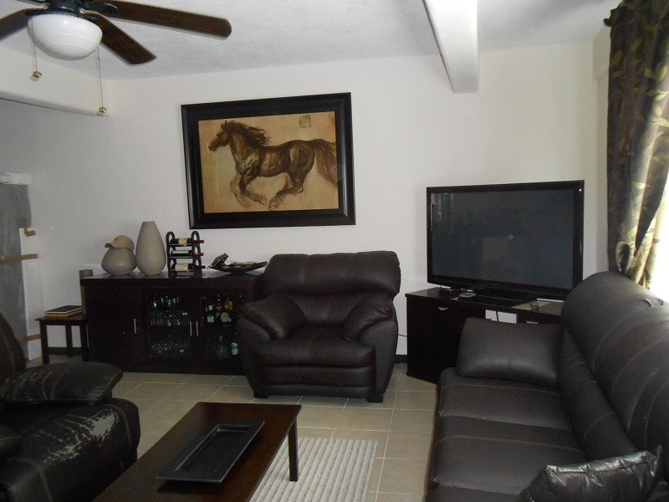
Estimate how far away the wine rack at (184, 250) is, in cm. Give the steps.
Opposite edges: (194, 230), (194, 274)
Real size ≈ 36.8 cm
Size in the image = 274 − 230 = 44 px
Focal length ≈ 500 px
Depth = focal length × real size / size in the image = 500 × 36.8 / 44 = 418.2 cm
